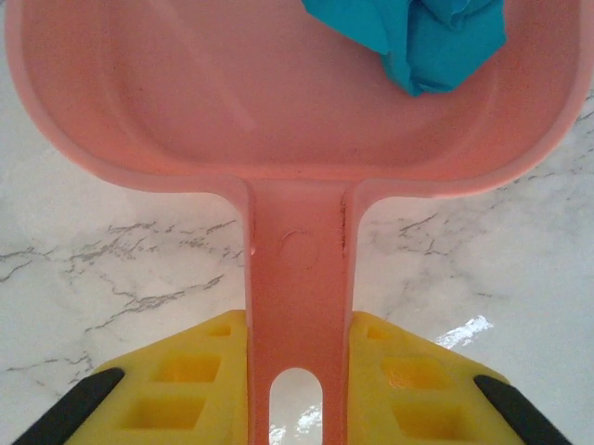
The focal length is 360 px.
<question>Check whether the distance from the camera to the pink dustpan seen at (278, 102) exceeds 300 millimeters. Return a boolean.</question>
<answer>false</answer>
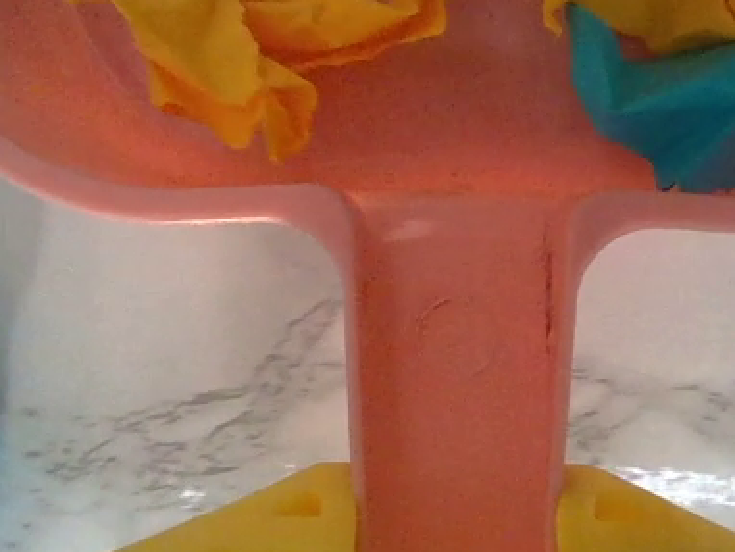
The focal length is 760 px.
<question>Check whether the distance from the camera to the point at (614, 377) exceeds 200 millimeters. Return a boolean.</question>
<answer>false</answer>
